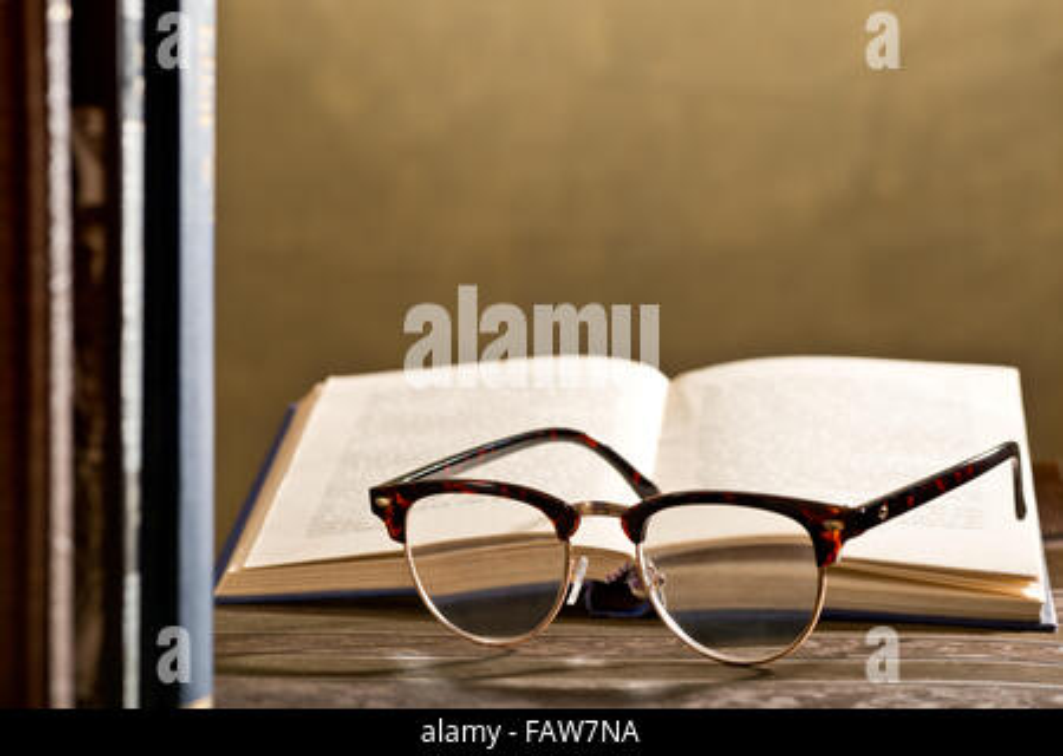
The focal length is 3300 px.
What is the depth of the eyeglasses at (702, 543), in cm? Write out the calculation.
Endpoints: (367, 494), (1024, 519)
Actual size ≈ 18.8 cm
Size in pixels = √((1024 - 367)² + (519 - 494)²) = 657 px
Distance = focal length × actual size / size in pixels = 3300 × 18.8 / 657 = 94.4 cm
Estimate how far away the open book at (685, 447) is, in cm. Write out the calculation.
Endpoints: (263, 484), (1039, 510)
Actual size ≈ 24.0 cm
Size in pixels = √((1039 - 263)² + (510 - 484)²) = 776 px
Distance = focal length × actual size / size in pixels = 3300 × 24.0 / 776 = 102.1 cm
